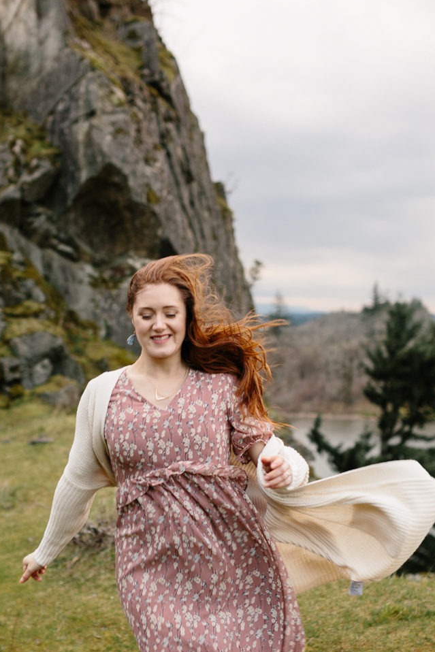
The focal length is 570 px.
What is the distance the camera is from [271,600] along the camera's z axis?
98.0 inches

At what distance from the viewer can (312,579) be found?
284 cm

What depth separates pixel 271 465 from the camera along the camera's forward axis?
2.48 m

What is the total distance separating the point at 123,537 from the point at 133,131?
16.2 m

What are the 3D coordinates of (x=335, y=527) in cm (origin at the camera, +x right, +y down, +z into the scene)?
(56, 97, 269)

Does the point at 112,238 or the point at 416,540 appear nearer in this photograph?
the point at 416,540

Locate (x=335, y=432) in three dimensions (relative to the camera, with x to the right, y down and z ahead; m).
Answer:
(8.77, 7.98, 42.39)

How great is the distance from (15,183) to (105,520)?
41.0 feet

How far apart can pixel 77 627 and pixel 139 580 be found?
281 cm

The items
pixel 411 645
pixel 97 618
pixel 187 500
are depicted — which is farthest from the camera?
pixel 97 618

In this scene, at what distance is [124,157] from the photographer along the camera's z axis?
16427mm

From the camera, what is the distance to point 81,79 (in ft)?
55.6

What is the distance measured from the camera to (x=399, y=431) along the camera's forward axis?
19.1 m

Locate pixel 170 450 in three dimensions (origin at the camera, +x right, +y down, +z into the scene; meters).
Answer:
(-0.21, 0.55, 2.48)

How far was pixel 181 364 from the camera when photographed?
2844mm

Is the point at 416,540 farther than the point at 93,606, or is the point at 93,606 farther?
the point at 93,606

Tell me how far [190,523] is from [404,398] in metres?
18.1

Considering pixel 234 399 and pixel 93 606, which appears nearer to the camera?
pixel 234 399

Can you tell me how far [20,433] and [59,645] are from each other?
23.6ft

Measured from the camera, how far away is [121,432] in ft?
8.31

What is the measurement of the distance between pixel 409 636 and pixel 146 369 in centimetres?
285

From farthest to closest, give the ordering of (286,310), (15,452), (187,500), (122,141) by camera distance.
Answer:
(286,310), (122,141), (15,452), (187,500)

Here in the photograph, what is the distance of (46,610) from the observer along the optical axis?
4921 mm
